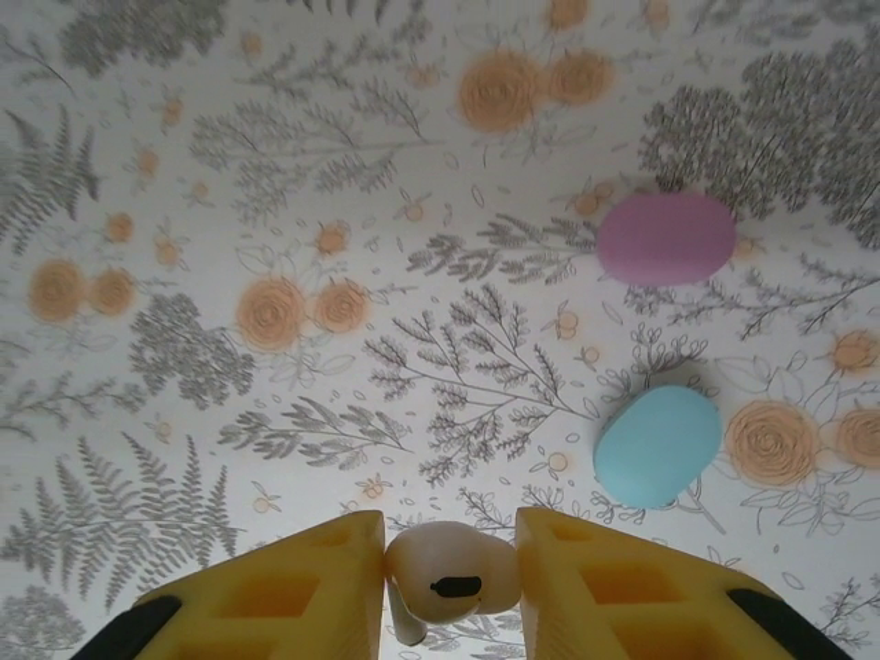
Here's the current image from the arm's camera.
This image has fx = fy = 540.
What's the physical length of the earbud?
Approx. 23 mm
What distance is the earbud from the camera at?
Approx. 84 mm
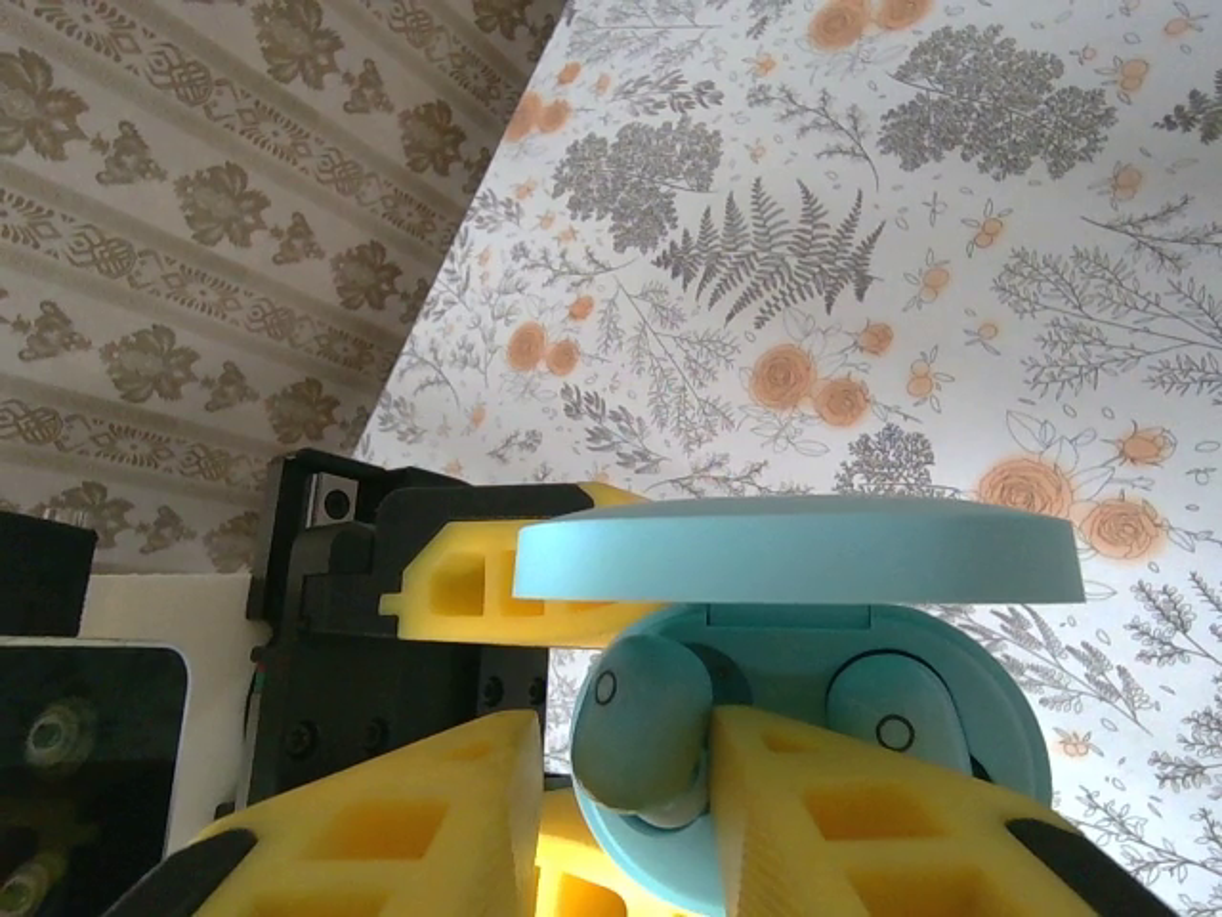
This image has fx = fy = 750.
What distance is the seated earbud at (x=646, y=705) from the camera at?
Approx. 89 mm
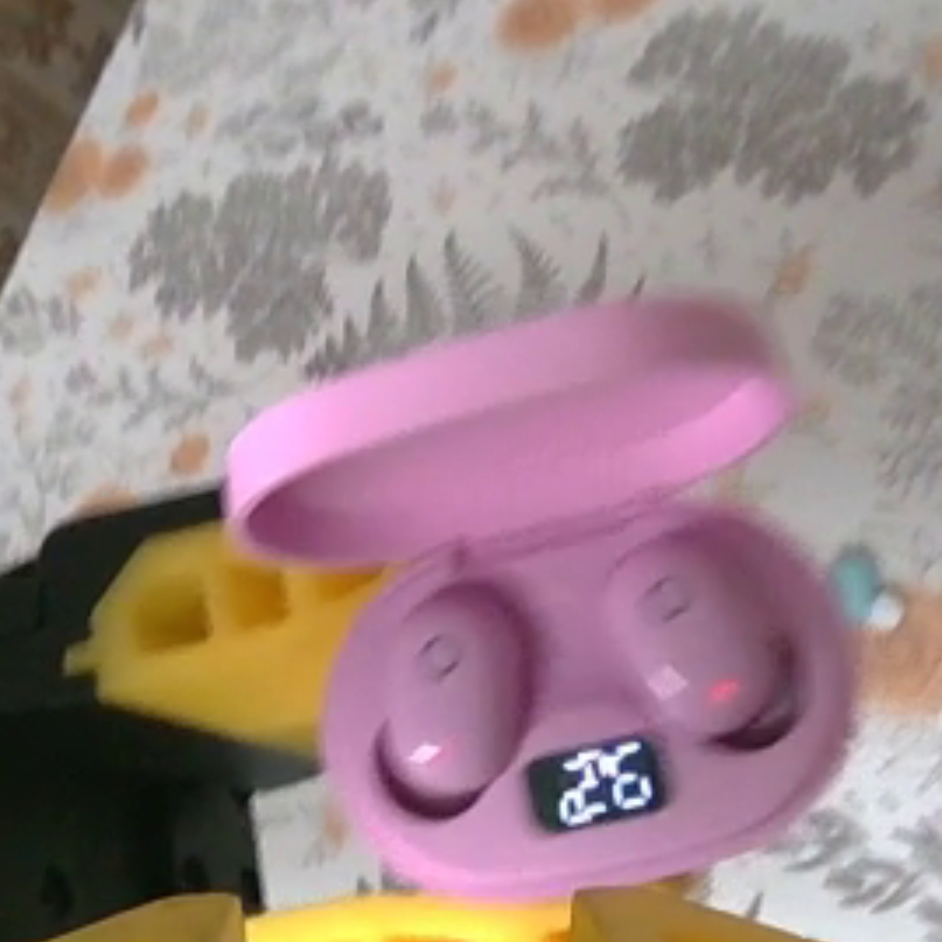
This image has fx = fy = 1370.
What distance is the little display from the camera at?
Approx. 143 mm
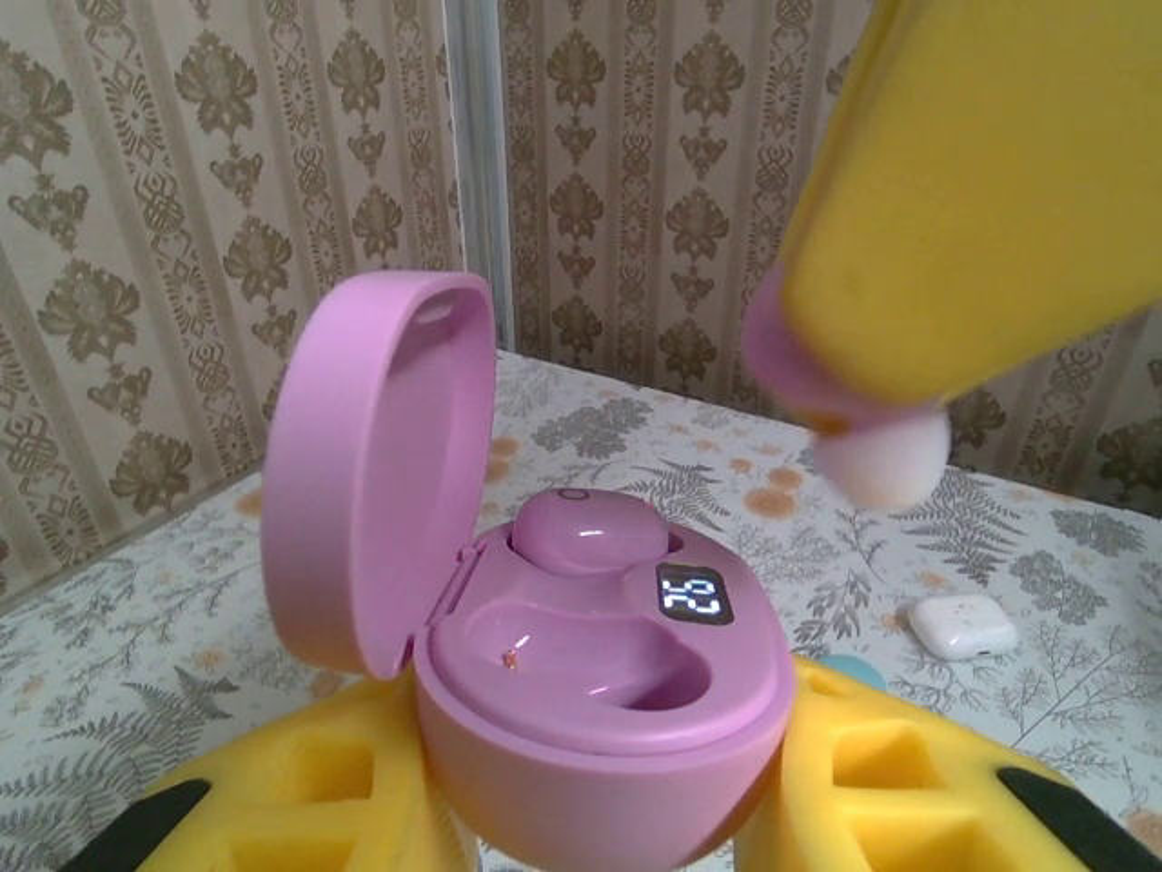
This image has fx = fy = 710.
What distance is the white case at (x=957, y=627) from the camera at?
Approx. 429 mm
